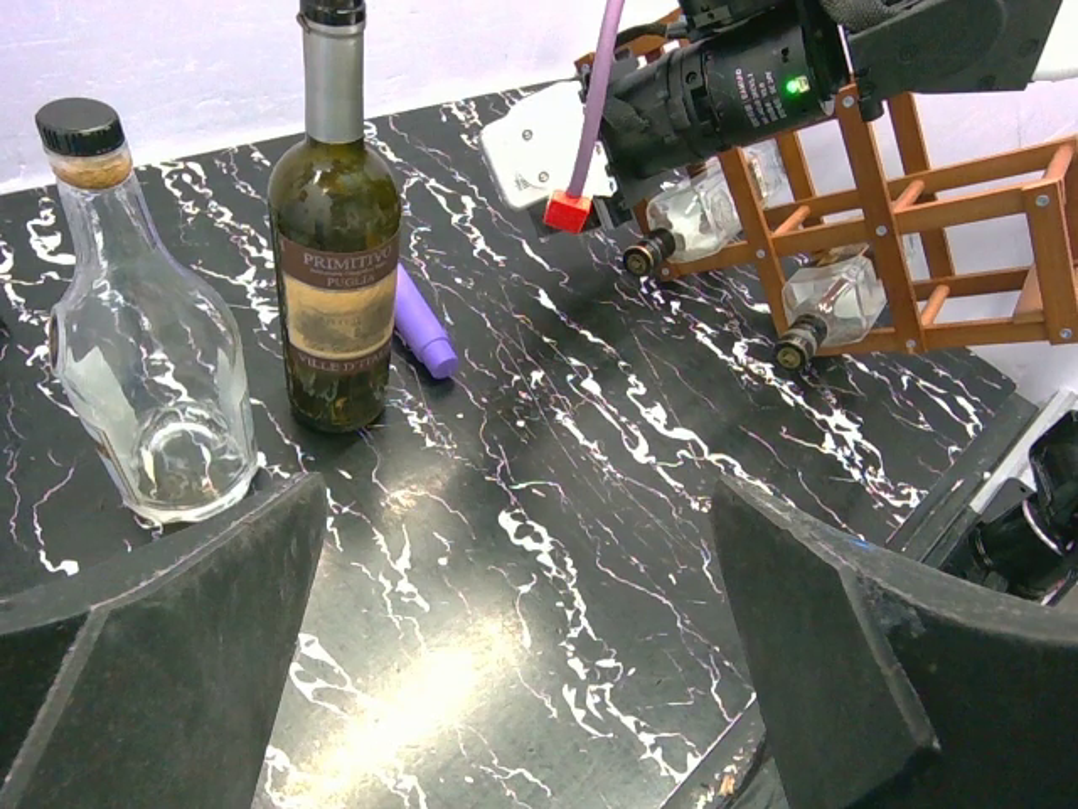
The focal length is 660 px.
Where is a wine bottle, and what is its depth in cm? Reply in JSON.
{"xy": [334, 201], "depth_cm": 34.6}
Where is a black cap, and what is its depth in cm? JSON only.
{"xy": [80, 127], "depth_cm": 25.1}
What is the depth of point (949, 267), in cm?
62.7
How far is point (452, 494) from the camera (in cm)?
47.8
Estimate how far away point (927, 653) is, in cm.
7.2
